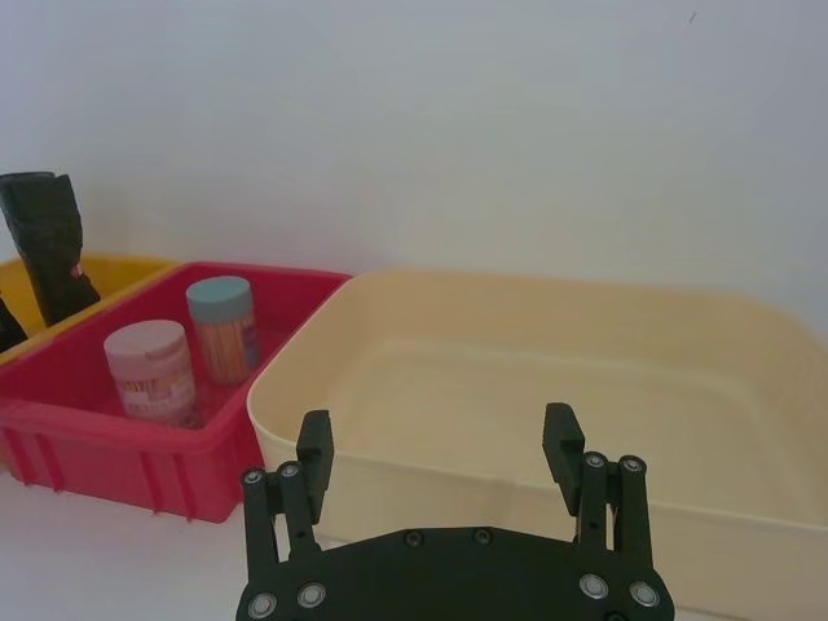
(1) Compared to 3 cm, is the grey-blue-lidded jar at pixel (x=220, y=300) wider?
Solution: Yes
